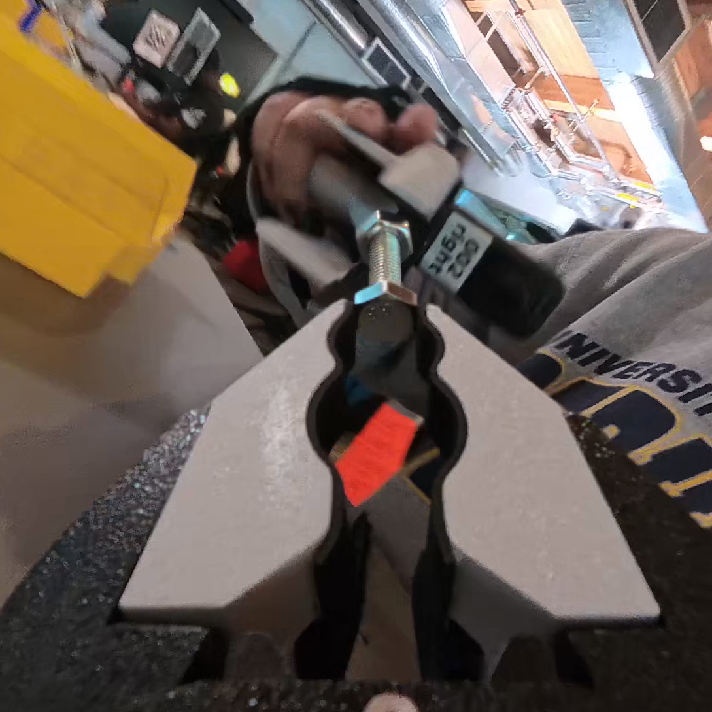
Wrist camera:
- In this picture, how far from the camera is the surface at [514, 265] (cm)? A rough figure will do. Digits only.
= 29
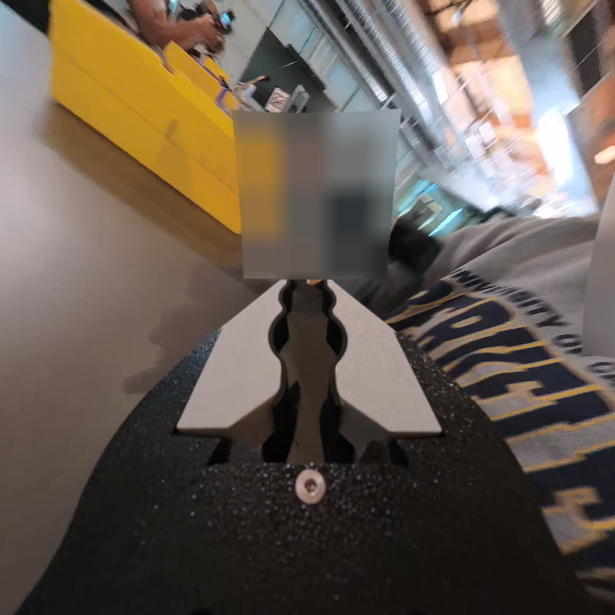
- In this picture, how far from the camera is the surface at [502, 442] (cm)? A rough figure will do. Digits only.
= 6
